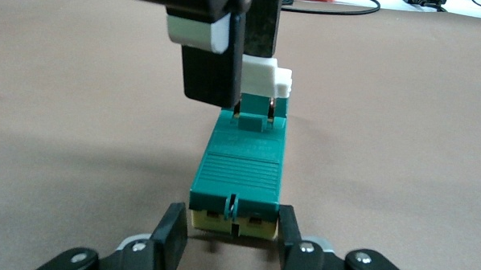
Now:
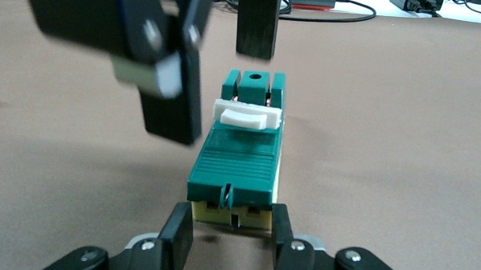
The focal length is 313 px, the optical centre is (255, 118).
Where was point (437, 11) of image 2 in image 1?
[443, 5]
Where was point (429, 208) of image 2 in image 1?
[432, 218]
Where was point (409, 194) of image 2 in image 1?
[413, 203]
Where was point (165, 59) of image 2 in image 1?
moved
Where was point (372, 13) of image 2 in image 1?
[376, 5]
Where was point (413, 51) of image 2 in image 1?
[417, 48]
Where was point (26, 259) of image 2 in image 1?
[19, 268]
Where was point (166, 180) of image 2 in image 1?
[164, 183]
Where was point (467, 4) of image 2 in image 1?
out of view
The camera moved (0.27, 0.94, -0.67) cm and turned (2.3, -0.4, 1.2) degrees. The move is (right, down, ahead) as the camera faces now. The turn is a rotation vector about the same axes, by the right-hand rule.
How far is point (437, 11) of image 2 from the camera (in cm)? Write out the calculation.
Match in image 1: (443, 5)
Lens distortion: small
With the camera's turn undone = (443, 5) rotated by (-2.3, 0.4, -1.2) degrees = (441, 15)
Shift in x = 441 − 437 = 4 px, too small to triangulate
Depth ≈ 64.8 cm
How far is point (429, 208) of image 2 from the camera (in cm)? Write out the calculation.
Match in image 1: (432, 218)
Lens distortion: small
With the camera's turn undone = (432, 218) rotated by (-2.3, 0.4, -1.2) degrees = (440, 229)
Shift in y = 229 − 208 = 21 px
Pixels from centre = 229 − 118 = 111 px
Depth = (focal length × move down − pixels from centre × move ahead) ÷ shift = (313 × 0.94 − 111 × (-0.67)) ÷ 21 = (294.22 − (-74.37)) ÷ 21 = 368.59 ÷ 21 = 17.6 cm
